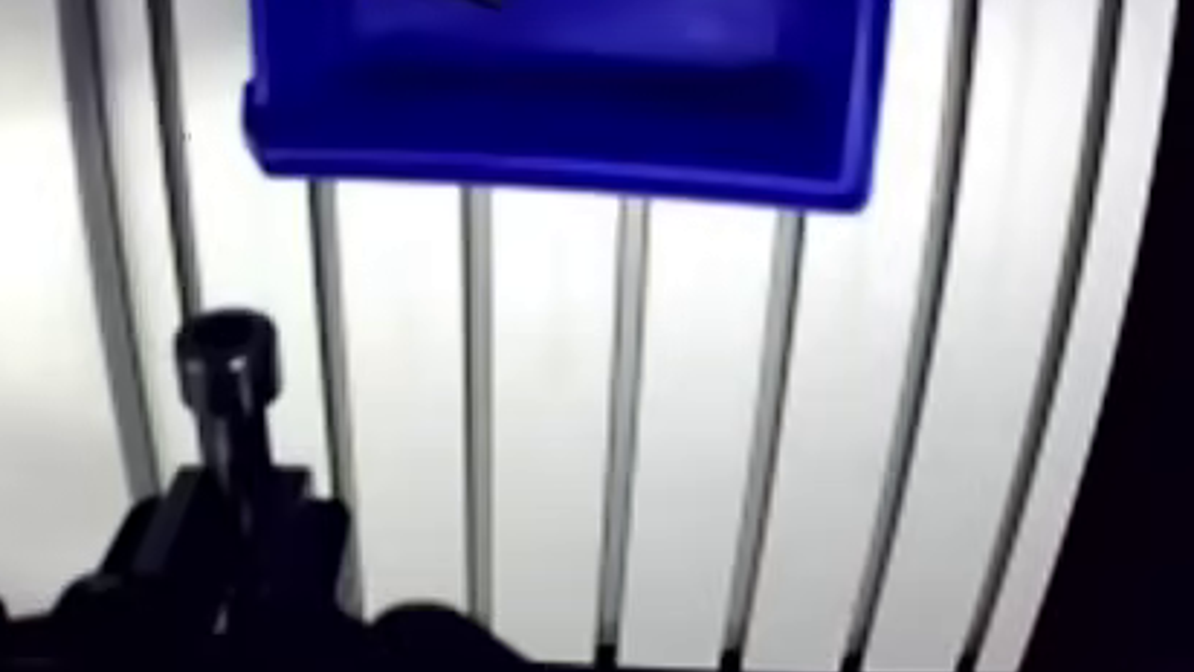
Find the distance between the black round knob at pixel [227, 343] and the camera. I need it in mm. 159 mm
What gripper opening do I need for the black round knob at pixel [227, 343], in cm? 1.4 cm
